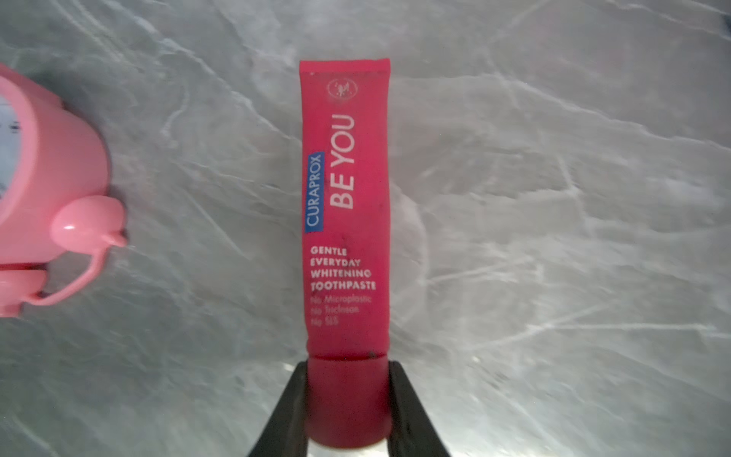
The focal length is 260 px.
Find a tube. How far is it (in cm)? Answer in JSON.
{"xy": [346, 208], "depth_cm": 8.9}
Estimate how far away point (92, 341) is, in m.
0.160
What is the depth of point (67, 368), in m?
0.158
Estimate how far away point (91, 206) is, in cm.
15.5
